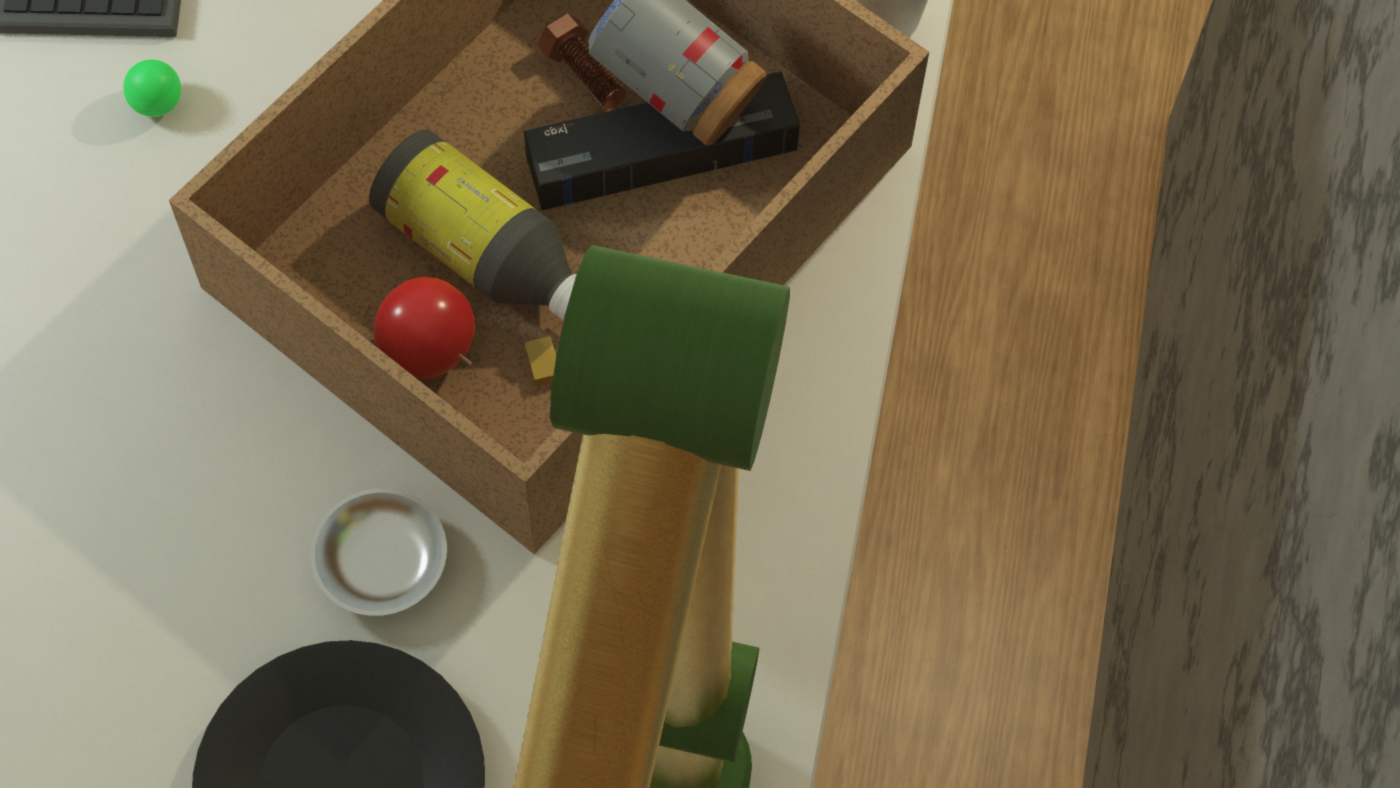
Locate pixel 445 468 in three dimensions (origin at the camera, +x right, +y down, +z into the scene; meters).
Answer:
(-0.163, 0.048, 1.530)

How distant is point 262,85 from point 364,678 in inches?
17.78

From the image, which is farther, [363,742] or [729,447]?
[363,742]

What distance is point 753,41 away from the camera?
5.568 feet

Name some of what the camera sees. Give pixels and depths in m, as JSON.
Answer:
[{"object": "ball", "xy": [152, 88], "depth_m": 1.639}, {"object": "bolt", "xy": [578, 57], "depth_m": 1.667}]

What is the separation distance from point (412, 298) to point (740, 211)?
247mm

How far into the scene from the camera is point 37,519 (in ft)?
5.061

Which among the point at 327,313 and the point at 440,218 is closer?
the point at 327,313

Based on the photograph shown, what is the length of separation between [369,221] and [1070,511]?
1.152 meters

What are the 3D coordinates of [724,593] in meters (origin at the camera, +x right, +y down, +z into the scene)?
(0.011, 0.090, 1.072)

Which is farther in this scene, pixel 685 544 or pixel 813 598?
pixel 813 598

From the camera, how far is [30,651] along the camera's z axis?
4.937ft

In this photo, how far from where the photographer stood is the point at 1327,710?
4.514 ft

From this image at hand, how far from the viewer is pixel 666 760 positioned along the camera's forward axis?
1363mm

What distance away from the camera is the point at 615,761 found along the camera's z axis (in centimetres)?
86.5

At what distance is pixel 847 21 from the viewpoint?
1.588 m

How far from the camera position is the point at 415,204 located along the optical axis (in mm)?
1577

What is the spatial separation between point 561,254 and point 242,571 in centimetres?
29.2
